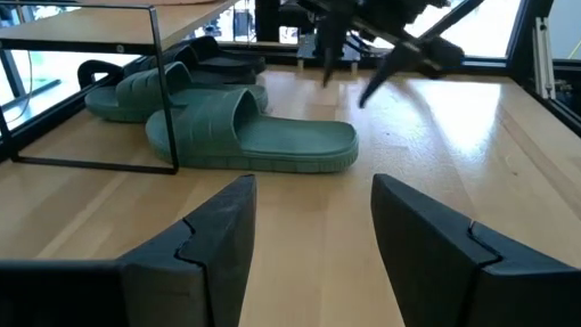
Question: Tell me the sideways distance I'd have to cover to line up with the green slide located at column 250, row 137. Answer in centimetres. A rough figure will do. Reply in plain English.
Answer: Something like 5cm left.

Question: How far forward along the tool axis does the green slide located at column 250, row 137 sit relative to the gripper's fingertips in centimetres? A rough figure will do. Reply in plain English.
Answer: Something like 30cm.

